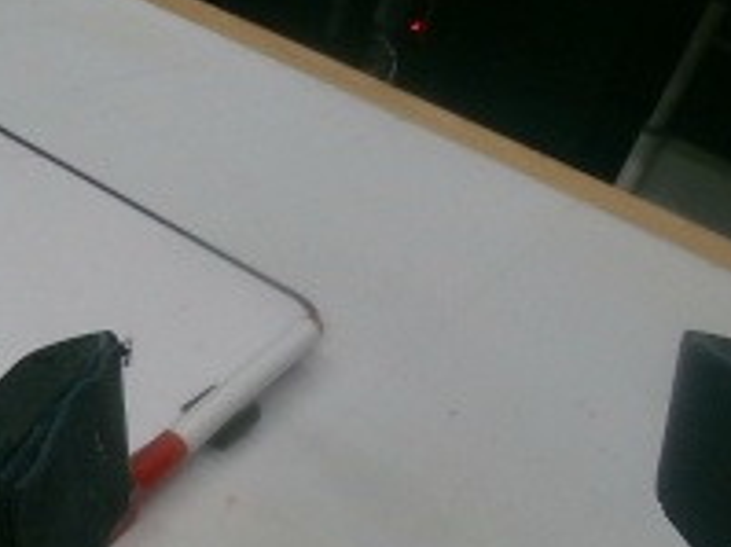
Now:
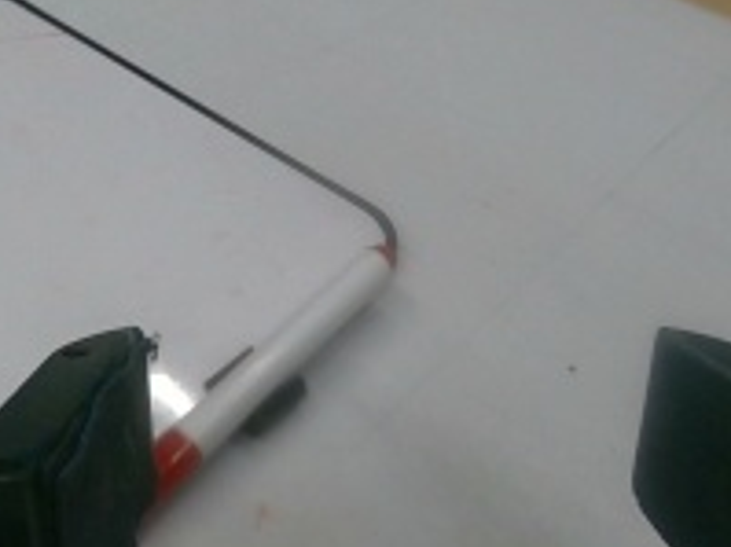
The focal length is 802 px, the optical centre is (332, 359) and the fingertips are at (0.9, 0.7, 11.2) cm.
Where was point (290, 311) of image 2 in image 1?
[242, 361]
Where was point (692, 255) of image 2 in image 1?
[537, 342]
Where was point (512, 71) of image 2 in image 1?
[394, 210]
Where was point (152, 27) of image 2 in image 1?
[110, 157]
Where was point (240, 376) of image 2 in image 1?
[208, 403]
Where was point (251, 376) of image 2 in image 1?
[217, 403]
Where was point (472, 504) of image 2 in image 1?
[390, 499]
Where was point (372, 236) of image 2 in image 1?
[300, 314]
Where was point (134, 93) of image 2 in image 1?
[101, 203]
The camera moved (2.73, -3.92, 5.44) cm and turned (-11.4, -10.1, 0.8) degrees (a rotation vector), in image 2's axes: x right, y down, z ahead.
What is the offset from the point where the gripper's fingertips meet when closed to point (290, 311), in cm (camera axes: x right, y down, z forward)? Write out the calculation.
Match in image 1: (242, 361)
Lens distortion: small
With the camera's turn undone = (242, 361) rotated by (11.4, 10.1, -0.8) degrees = (383, 200)
Shift in y = 200 − 311 = -111 px
Pixels from centre = 200 − 359 = -159 px
Depth = (focal length × move down − pixels from centre × move ahead) ÷ shift = (802 × (-3.92) − (-159) × 5.44) ÷ (-111) = (-3143.84 − (-864.96)) ÷ (-111) = -2278.88 ÷ (-111) = 20.5 cm
Right of the camera = (x − centre x) × depth ÷ focal length = (290 − 332) × 20.5 ÷ 802 = -1.1 cm
Down from the camera = (y − centre y) × depth ÷ focal length = (311 − 359) × 20.5 ÷ 802 = -1.2 cm
Offset = (right, down, depth) − fingertips = (-1.1, -1.2, 20.5) − (0.9, 0.7, 11.2) = (-2.0, -1.9, 9.3) cm
Between the fingers? no
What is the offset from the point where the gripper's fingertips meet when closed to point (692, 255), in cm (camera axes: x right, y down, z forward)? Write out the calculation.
Match in image 1: (537, 342)
Lens distortion: small
With the camera's turn undone = (537, 342) rotated by (11.4, 10.1, -0.8) degrees = (703, 168)
Shift in y = 168 − 255 = -87 px
Pixels from centre = 168 − 359 = -191 px
Depth = (focal length × move down − pixels from centre × move ahead) ÷ shift = (802 × (-3.92) − (-191) × 5.44) ÷ (-87) = (-3143.84 − (-1039.04)) ÷ (-87) = -2104.8 ÷ (-87) = 24.2 cm
Right of the camera = (x − centre x) × depth ÷ focal length = (692 − 332) × 24.2 ÷ 802 = 10.9 cm
Down from the camera = (y − centre y) × depth ÷ focal length = (255 − 359) × 24.2 ÷ 802 = -3.1 cm
Offset = (right, down, depth) − fingertips = (10.9, -3.1, 24.2) − (0.9, 0.7, 11.2) = (10.0, -3.8, 13.0) cm
Between the fingers? no
